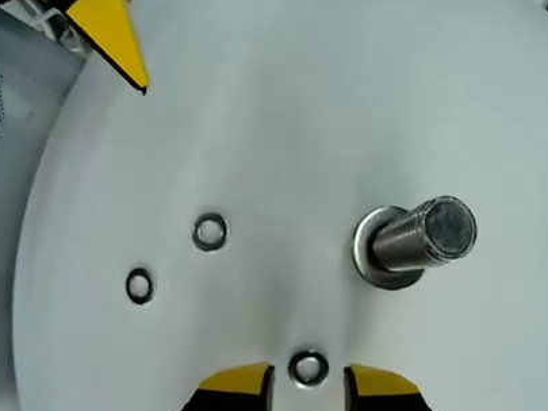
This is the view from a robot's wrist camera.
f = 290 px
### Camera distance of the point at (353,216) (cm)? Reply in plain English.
The point at (353,216) sits 13.3 cm from the camera.

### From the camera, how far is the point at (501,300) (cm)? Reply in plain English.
In camera coordinates, the point at (501,300) has a depth of 11.3 cm.

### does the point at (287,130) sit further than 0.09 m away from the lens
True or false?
True.

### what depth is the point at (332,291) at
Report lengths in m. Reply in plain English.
Relative to the camera, the point at (332,291) sits at a depth of 0.125 m.

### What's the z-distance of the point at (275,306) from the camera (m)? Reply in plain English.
The point at (275,306) has a depth from the camera of 0.126 m.

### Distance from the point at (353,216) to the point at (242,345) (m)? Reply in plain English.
Measured point to point, the point at (242,345) and the point at (353,216) are 0.080 m apart.

